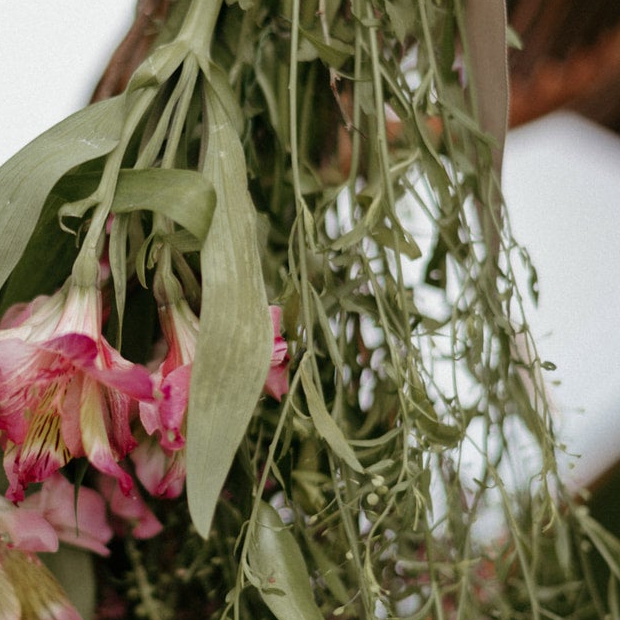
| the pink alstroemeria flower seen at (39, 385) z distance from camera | 51.0 cm |
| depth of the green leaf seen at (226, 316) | 50.4 cm |
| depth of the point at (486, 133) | 57.8 cm |
